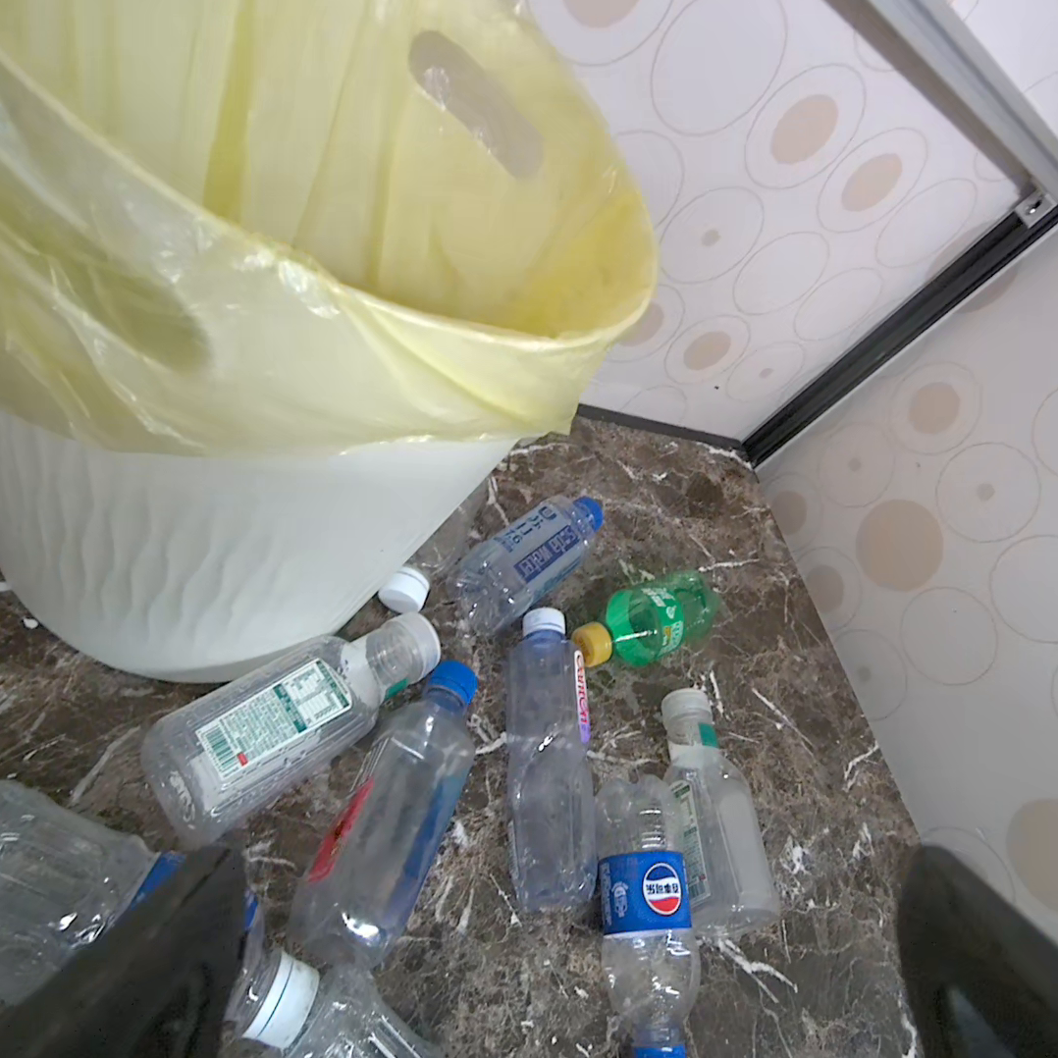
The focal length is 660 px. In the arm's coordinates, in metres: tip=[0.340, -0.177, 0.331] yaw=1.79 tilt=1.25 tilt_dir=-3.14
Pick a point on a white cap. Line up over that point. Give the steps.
White cap: at (275, 1028)
Going straight down, the gripper lands at: (168, 1053)
Gap right in the image ~ 0.034 m
Gap up in the image ~ 0.008 m
Image right, in the arm's axes = (cos(yaw), sin(yaw)) = (cos(1.79), sin(1.79)) = (-0.217, 0.976)
Image up, in the arm's axes = (-sin(yaw), cos(yaw)) = (-0.976, -0.217)
Move = gap right * image right + gap up * image up = 0.034 * (-0.217, 0.976) + 0.008 * (-0.976, -0.217) = (-0.015, 0.031) m
Goal = tip + move = (0.340, -0.177) + (-0.015, 0.031) = (0.325, -0.146) m
Length of the move = sqrt((-0.015)**2 + 0.031**2) = 0.034 m
Lined up before moving (within 0.02 m)? 0.034 >= 0.02, so no
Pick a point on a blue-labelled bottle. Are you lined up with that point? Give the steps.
Blue-labelled bottle: at (530, 556)
Going straight down, the gripper lands at: (168, 1053)
Gap right in the image ~ 0.137 m
Gap up in the image ~ 0.277 m
Image right, in the arm's axes = (cos(yaw), sin(yaw)) = (cos(1.79), sin(1.79)) = (-0.217, 0.976)
Image up, in the arm's axes = (-sin(yaw), cos(yaw)) = (-0.976, -0.217)
Move = gap right * image right + gap up * image up = 0.137 * (-0.217, 0.976) + 0.277 * (-0.976, -0.217) = (-0.300, 0.074) m
Goal = tip + move = (0.340, -0.177) + (-0.300, 0.074) = (0.040, -0.103) m
Length of the move = sqrt((-0.300)**2 + 0.074**2) = 0.309 m
Lined up (within 0.02 m)? 0.309 >= 0.02, so no
